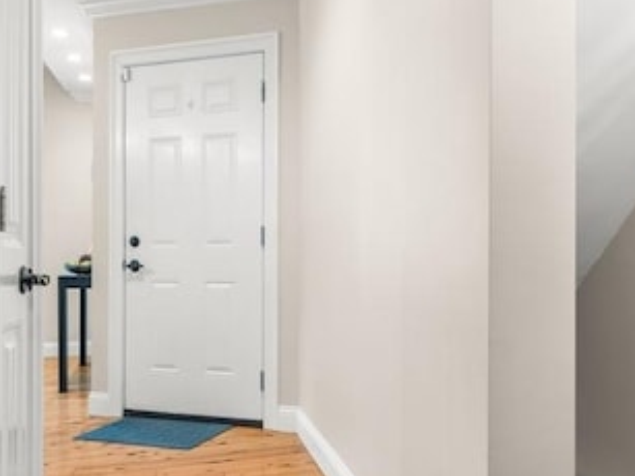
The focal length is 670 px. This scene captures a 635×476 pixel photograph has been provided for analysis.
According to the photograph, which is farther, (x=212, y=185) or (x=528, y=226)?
(x=212, y=185)

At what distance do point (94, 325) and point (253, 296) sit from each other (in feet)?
3.59

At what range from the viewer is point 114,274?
4212 mm

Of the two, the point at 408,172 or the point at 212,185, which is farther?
the point at 212,185

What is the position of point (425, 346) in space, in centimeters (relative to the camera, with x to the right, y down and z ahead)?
(30, 30, 179)

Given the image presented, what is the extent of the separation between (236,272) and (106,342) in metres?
0.96

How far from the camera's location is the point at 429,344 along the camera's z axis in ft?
5.77

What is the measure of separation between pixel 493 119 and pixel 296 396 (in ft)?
8.59

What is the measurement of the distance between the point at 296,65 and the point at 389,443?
241 cm

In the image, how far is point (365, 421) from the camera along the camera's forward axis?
7.82 ft

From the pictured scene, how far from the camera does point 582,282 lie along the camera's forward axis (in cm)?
312

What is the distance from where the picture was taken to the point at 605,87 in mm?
2206

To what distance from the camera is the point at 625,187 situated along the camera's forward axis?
8.76 feet

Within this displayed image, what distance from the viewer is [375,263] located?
7.58 feet

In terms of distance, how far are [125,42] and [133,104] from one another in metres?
0.38

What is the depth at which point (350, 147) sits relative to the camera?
8.82 ft

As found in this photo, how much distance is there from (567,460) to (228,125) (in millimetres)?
3010

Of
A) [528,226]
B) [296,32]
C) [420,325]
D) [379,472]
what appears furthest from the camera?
[296,32]

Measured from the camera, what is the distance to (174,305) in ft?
13.4

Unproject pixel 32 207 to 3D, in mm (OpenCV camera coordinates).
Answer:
(-736, -73, 1856)

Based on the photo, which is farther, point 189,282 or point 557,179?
point 189,282

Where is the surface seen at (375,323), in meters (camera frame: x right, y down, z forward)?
(0.20, 0.30, 2.28)

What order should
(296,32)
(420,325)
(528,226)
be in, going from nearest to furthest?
(528,226) < (420,325) < (296,32)
